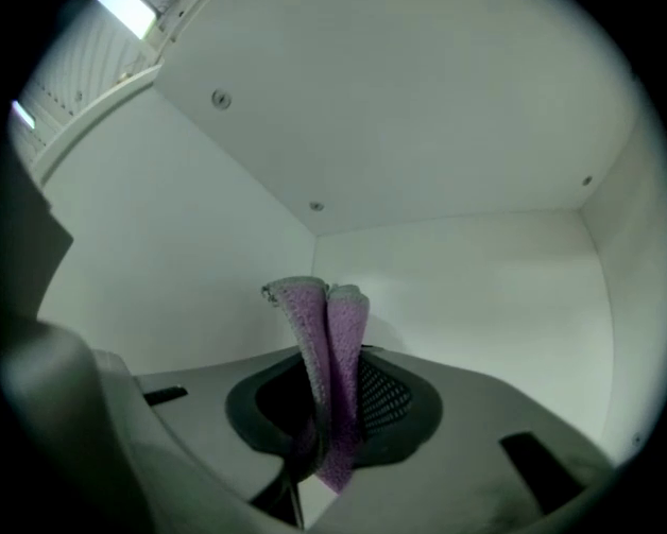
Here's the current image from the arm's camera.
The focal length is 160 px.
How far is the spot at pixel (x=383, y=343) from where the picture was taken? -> Estimated at 0.143 meters.
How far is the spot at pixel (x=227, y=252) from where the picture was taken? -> Estimated at 0.112 meters.
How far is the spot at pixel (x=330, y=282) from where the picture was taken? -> Estimated at 0.194 meters.
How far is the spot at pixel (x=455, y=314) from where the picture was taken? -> Estimated at 0.122 meters.
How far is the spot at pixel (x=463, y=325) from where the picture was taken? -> Estimated at 0.115 meters.
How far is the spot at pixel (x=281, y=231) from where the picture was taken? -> Estimated at 0.171 meters.
